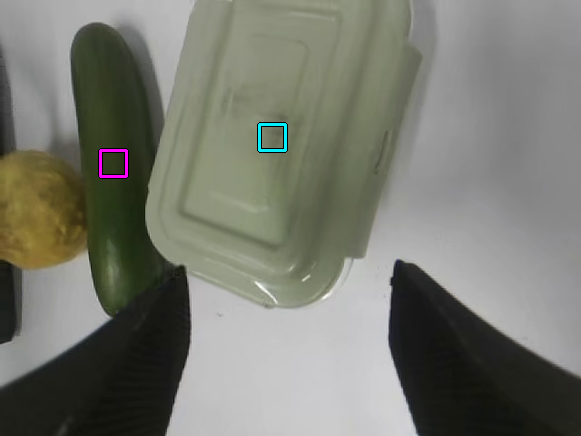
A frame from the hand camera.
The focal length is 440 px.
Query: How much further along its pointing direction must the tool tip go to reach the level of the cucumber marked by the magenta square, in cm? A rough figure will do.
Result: 15
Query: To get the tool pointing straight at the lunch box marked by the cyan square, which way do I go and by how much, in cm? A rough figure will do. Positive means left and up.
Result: [0, 2]
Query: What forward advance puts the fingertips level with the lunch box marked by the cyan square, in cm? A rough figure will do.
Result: 8
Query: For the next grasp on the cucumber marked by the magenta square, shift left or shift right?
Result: left
